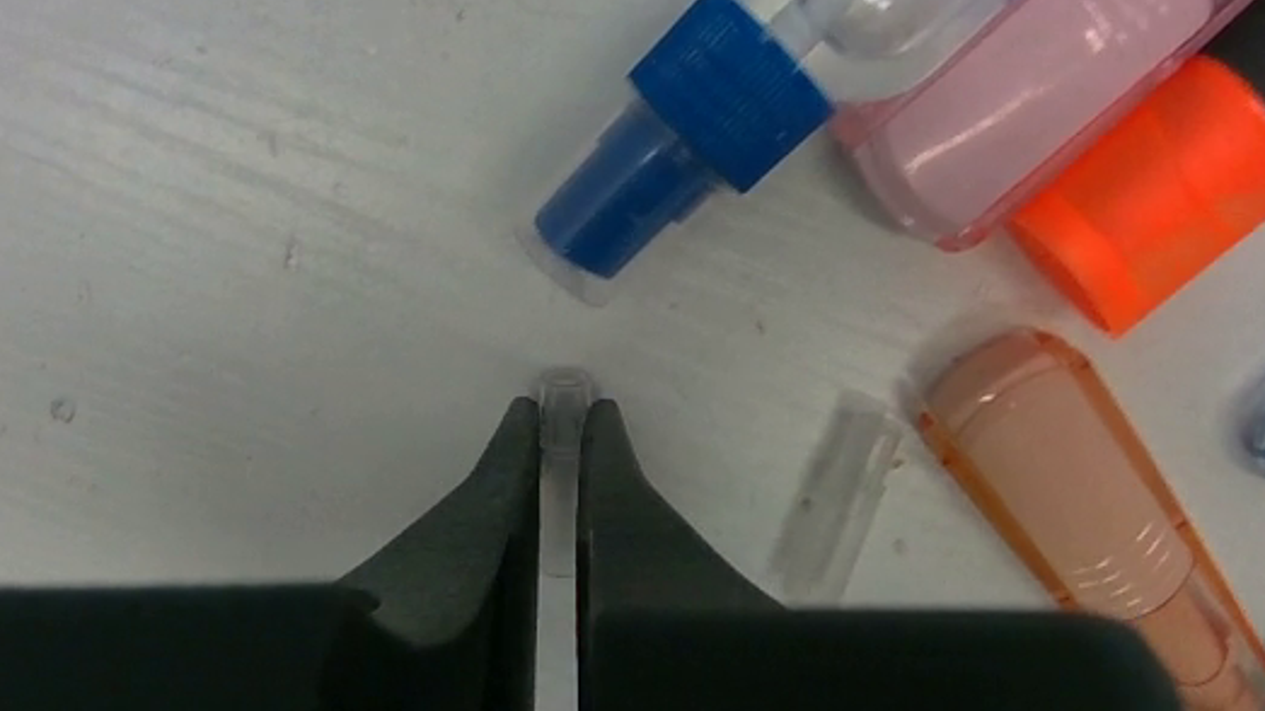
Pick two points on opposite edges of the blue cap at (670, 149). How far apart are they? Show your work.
True size ≈ 3.8 cm
Opposite edges: (563, 257), (777, 43)
Size in pixels = √((777 - 563)² + (257 - 43)²) = 303 px
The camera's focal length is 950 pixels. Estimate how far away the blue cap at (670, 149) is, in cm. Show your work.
Depth = focal length × true size / size in pixels = 950 × 3.8 / 303 = 11.9 cm
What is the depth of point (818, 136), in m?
0.14
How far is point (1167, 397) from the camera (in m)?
0.15
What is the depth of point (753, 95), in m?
0.11
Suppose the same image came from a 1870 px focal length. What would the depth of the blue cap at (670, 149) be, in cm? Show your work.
Depth = focal length × true size / size in pixels = 1870 × 3.8 / 303 = 23.5 cm
